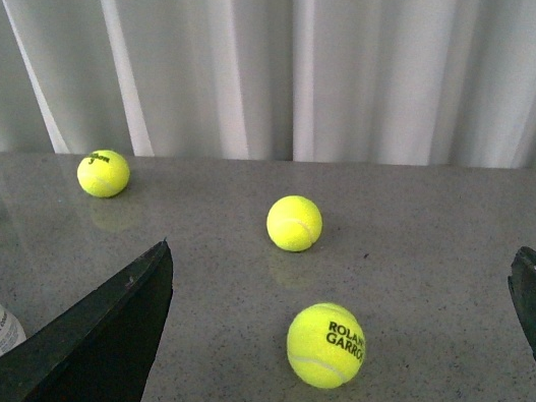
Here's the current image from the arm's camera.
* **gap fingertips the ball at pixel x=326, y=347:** 257 mm
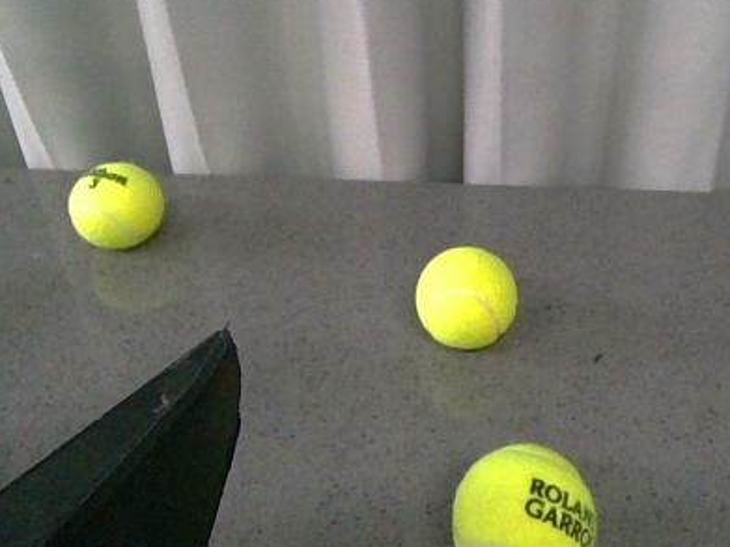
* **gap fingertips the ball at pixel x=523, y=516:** 256 mm
